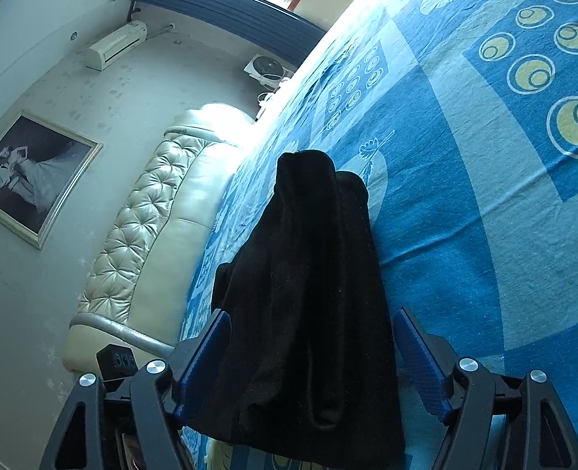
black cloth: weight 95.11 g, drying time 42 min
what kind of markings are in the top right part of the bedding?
it has pale rings with yellowish circles inside them.
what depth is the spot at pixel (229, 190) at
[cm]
134.0
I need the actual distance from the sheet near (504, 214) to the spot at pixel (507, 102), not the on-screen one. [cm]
6.9
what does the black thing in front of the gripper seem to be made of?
soft fabric
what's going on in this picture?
a gripper with blue pads is reaching toward a crumpled black cloth on a bed with a blue patterned sheet, in a room with a framed picture on the wall.
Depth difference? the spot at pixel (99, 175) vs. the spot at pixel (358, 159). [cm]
117.8
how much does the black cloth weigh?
the black cloth weighs 95.11 g.
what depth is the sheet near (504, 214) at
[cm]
8.5
